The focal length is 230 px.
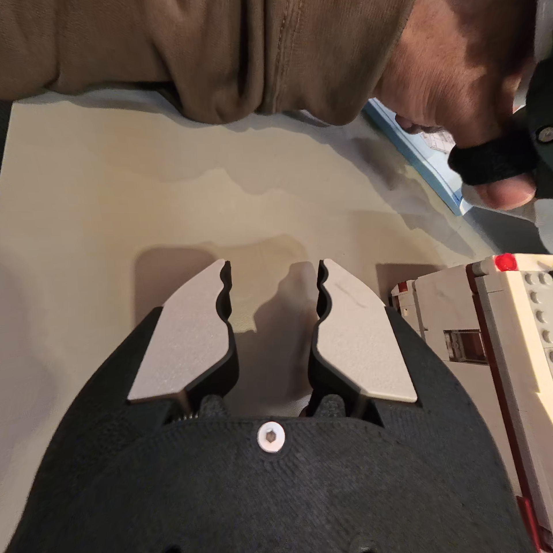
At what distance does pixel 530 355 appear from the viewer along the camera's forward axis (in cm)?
9.1

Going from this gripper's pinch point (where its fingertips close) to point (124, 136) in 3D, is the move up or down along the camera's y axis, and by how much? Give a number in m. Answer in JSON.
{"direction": "up", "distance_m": 0.086}

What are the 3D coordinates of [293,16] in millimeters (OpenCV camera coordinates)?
(8, -132, 118)

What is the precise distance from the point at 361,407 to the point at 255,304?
94mm

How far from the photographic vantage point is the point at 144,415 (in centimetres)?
5.8

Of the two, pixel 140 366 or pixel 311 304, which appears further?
pixel 311 304

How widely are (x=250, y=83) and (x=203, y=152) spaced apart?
5.2 cm

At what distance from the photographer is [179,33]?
12.3 cm

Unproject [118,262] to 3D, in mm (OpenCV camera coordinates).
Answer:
(-93, -8, 137)

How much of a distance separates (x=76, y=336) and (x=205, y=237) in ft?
0.288

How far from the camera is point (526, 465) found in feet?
0.302

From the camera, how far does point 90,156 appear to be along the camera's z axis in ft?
0.486

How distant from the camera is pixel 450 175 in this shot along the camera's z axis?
0.204m

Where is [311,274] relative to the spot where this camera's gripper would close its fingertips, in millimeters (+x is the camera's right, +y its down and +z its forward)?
(25, 7, 17)

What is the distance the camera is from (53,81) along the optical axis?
5.73 inches

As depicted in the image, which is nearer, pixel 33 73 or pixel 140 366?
pixel 140 366

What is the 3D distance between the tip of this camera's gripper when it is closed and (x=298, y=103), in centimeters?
11.5

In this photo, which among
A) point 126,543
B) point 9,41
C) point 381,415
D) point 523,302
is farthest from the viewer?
point 9,41

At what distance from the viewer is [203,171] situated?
163mm

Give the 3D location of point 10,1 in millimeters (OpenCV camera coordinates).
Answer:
(-124, -129, 109)

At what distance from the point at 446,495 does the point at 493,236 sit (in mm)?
242

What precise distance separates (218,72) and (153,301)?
14.5cm

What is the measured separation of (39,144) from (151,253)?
0.098 meters

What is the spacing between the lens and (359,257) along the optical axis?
17.2 centimetres

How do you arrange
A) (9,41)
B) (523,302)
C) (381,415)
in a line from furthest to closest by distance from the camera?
(9,41), (523,302), (381,415)

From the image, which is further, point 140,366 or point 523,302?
point 523,302

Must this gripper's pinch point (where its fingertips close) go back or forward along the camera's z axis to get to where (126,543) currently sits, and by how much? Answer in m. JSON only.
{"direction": "back", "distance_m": 0.107}
